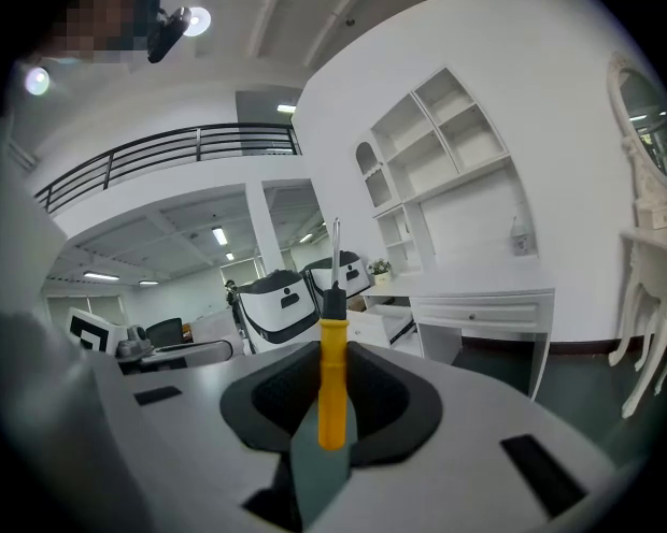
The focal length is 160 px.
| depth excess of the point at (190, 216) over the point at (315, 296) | 2.4 ft |
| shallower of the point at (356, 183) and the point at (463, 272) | the point at (463, 272) |
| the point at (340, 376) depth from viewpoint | 0.3 ft |
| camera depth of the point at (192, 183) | 4.9 ft |
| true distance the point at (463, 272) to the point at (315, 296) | 4.1 ft |
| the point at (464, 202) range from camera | 2.8 ft |
